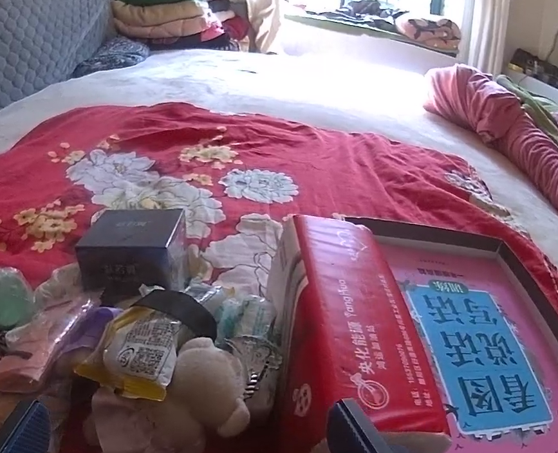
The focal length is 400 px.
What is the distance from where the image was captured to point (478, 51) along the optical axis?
8.655ft

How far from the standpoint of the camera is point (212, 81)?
113.4 centimetres

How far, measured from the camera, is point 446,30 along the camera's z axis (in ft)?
9.00

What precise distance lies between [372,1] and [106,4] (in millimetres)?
2528

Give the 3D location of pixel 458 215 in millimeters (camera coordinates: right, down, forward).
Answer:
(260, -25, 533)

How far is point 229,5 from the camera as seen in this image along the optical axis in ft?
7.95

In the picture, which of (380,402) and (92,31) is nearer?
(380,402)

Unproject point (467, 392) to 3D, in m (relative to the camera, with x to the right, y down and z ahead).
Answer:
(0.160, 0.123, 0.278)

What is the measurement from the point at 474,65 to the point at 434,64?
331mm

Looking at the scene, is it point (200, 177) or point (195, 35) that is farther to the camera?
point (195, 35)

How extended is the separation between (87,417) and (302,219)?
19.9 centimetres

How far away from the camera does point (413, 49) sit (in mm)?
2824

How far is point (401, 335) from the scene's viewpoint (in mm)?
206

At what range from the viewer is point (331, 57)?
9.339 ft

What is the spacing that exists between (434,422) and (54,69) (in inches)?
57.26

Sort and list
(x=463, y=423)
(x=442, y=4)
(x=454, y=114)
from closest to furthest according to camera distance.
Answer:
(x=463, y=423) → (x=454, y=114) → (x=442, y=4)

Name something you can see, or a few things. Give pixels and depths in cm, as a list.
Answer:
- shallow pink-lined box lid (514, 343): 33.5 cm
- red carton (353, 331): 20.0 cm
- yellow snack packet (140, 356): 19.0 cm
- beige plush toy (204, 389): 18.5 cm

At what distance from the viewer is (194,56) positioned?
63.80 inches
